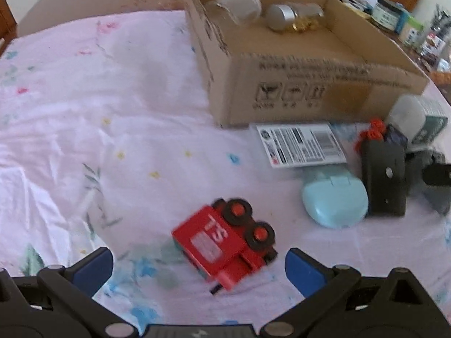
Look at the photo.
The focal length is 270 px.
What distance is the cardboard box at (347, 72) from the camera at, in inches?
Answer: 7.5 inches.
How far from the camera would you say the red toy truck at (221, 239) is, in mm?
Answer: 153 millimetres.
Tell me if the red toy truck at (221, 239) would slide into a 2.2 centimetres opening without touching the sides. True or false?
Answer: False.
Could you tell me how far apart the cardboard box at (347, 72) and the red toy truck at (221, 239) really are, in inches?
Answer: 6.9 inches.
